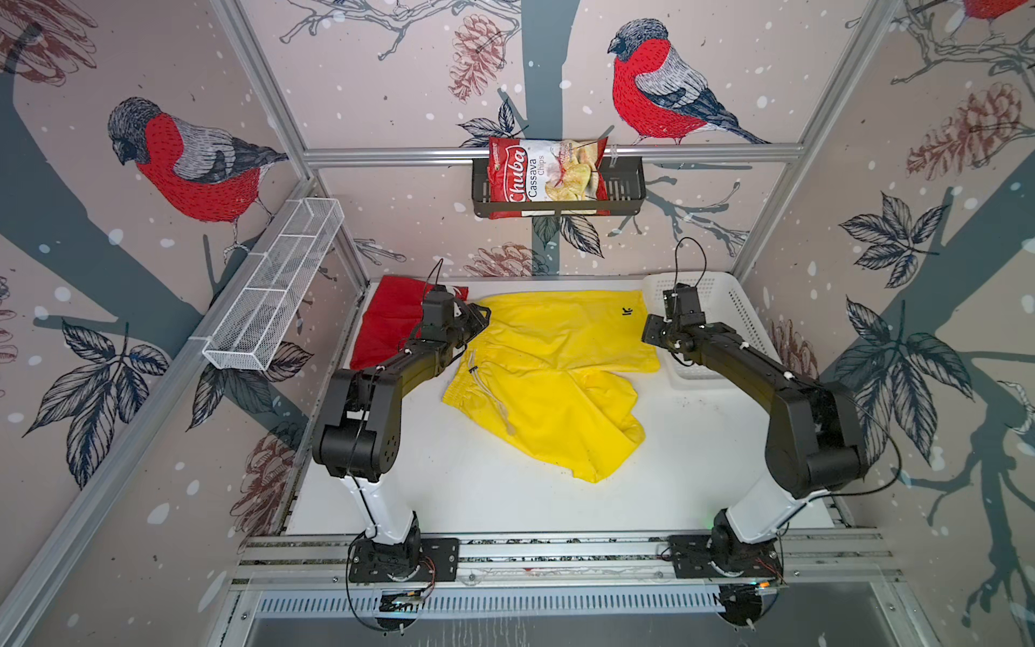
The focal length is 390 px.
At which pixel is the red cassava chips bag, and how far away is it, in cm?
(521, 171), 90.7 cm
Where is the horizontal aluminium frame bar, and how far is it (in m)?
(619, 155), 0.935 m
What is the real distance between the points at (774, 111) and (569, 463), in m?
0.93
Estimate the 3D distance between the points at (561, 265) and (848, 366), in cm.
76.7
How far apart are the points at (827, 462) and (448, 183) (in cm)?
96.3
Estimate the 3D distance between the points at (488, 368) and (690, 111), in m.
0.79
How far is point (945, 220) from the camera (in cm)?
63.5
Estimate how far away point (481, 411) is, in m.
0.91
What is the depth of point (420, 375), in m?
0.66
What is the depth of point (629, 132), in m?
0.96
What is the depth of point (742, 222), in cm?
114.7
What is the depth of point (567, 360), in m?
1.02
